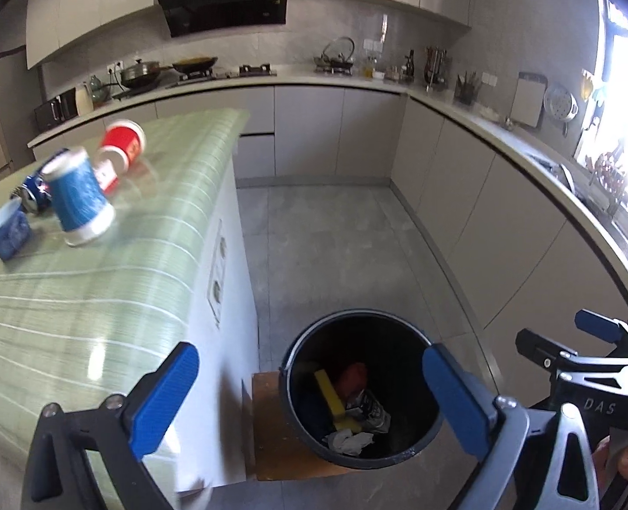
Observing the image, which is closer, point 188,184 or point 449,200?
point 188,184

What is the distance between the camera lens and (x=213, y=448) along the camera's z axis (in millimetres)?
260

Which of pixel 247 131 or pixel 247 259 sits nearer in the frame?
pixel 247 259

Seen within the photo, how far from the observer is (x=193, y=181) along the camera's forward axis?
28.9cm

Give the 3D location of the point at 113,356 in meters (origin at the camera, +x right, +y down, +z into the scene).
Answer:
(-0.129, 0.064, 0.128)

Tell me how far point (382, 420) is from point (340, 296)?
824 millimetres

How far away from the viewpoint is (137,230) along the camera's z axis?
0.215 metres

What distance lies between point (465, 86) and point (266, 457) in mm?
2220

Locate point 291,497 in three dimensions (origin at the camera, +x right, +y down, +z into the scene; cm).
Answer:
(-6.8, 80.7, 62.1)

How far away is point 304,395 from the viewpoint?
18.94 inches

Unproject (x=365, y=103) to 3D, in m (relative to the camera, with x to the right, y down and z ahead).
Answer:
(0.336, -0.977, 1.508)

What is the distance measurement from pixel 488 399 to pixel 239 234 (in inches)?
28.89

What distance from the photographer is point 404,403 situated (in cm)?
41.6

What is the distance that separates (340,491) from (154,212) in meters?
0.973

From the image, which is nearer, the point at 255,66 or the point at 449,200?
the point at 449,200

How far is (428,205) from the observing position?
1461 millimetres

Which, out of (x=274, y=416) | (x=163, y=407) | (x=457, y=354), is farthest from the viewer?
(x=457, y=354)

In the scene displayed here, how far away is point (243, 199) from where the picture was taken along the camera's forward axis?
176.1cm

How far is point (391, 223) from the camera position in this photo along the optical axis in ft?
5.509

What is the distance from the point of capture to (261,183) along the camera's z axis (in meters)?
1.855

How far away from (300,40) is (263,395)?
2.193m

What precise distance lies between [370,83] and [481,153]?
2.933 ft

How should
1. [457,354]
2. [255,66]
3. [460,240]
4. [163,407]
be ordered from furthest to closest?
[255,66] > [460,240] > [457,354] > [163,407]
